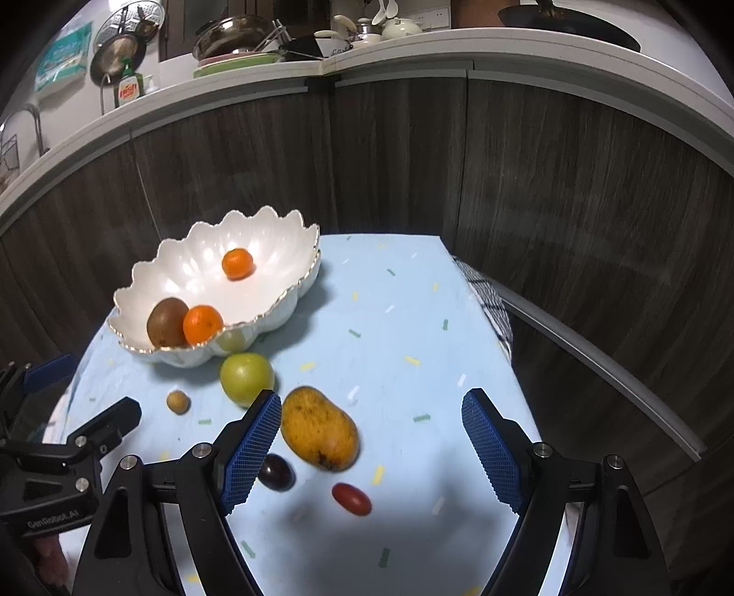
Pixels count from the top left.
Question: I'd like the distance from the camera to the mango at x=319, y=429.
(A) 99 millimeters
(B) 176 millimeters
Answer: B

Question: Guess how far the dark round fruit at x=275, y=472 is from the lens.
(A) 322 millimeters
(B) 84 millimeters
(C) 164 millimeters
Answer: C

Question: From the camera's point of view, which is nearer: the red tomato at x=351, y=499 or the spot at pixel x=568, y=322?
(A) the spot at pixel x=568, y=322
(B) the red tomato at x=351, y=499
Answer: B

